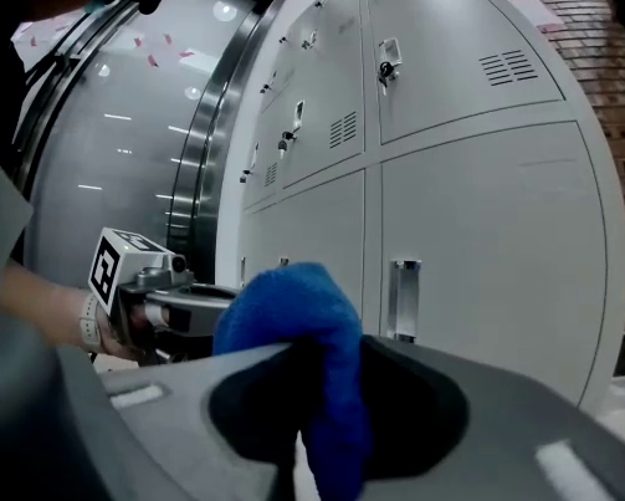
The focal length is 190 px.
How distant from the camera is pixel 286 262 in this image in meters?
0.430

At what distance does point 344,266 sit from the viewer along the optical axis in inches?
11.67

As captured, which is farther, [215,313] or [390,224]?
[390,224]

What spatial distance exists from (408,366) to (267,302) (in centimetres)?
6.6

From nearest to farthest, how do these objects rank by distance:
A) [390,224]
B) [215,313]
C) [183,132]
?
[215,313], [390,224], [183,132]

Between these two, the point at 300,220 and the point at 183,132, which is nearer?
the point at 300,220

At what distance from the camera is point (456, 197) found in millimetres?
169

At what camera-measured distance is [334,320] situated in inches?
3.52

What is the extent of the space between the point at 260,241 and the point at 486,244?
52.6 centimetres

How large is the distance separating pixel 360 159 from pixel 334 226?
12.2 cm

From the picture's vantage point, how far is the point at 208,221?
2.225ft

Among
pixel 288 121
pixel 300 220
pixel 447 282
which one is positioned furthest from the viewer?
pixel 288 121

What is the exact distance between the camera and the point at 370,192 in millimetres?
264

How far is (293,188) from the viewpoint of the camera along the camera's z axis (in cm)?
43.2

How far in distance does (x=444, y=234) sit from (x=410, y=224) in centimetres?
4.5

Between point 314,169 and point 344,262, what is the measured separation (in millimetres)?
210

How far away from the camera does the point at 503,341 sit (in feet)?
0.397

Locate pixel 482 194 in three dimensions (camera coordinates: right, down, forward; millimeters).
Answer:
(179, -59, 146)

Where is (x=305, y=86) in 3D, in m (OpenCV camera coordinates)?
(-0.039, -0.493, 0.458)

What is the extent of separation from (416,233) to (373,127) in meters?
0.195

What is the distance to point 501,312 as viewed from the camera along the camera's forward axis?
12.8 cm

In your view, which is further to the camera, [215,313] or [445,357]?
[215,313]

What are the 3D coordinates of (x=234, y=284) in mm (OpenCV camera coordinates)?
(-306, 131, 717)
